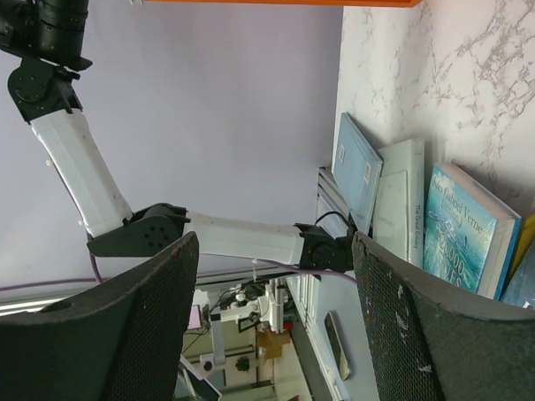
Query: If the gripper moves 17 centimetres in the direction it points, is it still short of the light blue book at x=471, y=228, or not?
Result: No.
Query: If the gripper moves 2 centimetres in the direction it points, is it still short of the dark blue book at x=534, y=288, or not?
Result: Yes.
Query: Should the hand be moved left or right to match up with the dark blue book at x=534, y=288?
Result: Right for the dark blue book at x=534, y=288.
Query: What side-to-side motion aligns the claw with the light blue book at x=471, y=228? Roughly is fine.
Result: Approximately 0.18 metres to the right.
